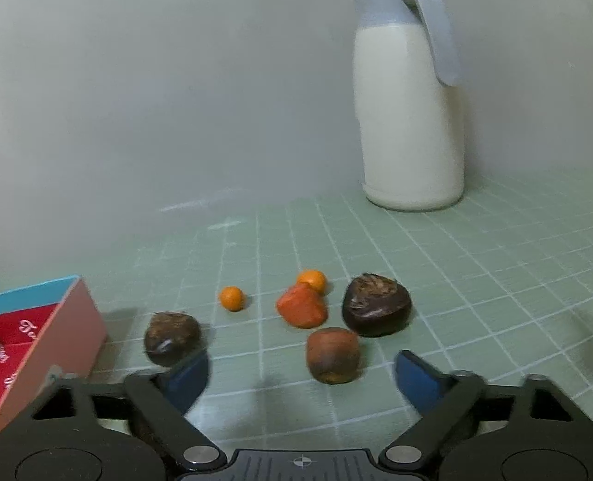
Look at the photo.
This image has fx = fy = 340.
closer one? the spot at (53, 336) / the spot at (112, 72)
[A] the spot at (112, 72) [B] the spot at (53, 336)
-> B
Along the viewing direction, how far away is the spot at (478, 195)?
[A] 82.3 centimeters [B] 39.2 centimeters
-> B
Say the depth of the spot at (16, 163).
[A] 42.2 centimeters [B] 77.5 centimeters
-> A
the depth at the spot at (174, 281)?
[A] 31.3 centimeters [B] 20.5 centimeters
-> A
Based on this photo, what's the distance between the spot at (190, 246) and the spot at (112, 72)?
[A] 28.3 centimeters [B] 20.1 centimeters
-> A
Tell me how far it is between the spot at (142, 268) and the spot at (174, 281).
[A] 6.2 centimeters [B] 17.0 centimeters [C] 10.3 centimeters
-> A
